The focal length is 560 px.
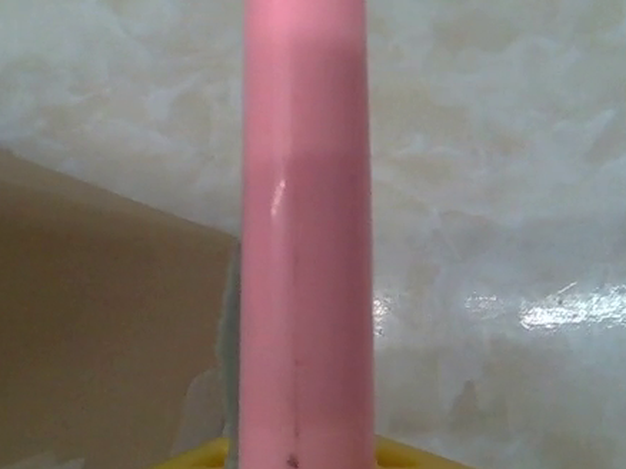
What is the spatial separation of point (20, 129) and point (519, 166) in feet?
0.72

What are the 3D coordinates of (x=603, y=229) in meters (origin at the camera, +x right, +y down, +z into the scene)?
(0.105, -0.002, 0.207)

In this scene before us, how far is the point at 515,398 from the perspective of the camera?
20.5cm

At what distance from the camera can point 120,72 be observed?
0.25 meters

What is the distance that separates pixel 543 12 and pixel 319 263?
0.21m

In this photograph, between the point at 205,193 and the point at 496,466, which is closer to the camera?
the point at 496,466

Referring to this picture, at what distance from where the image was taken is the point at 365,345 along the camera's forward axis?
5.4 centimetres

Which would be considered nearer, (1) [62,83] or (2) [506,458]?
(2) [506,458]

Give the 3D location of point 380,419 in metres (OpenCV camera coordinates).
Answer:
(0.026, 0.071, 0.213)

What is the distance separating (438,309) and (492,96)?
8.5cm

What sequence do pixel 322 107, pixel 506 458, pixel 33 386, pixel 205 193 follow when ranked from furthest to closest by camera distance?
pixel 205 193
pixel 506 458
pixel 33 386
pixel 322 107

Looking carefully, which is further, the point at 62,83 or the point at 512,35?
the point at 62,83

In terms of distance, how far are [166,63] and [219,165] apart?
5.4 centimetres

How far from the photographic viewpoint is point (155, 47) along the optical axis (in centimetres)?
25.0

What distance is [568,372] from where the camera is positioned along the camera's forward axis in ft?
0.67

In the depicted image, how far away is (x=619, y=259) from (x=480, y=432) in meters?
0.08

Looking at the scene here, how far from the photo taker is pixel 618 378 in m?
0.20

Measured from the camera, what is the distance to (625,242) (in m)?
0.20

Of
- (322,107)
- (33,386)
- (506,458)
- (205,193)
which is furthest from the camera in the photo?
(205,193)

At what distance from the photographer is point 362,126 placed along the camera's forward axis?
0.06 meters

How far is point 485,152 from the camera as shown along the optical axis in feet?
0.71

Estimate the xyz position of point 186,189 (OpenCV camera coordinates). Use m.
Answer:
(-0.054, -0.019, 0.239)
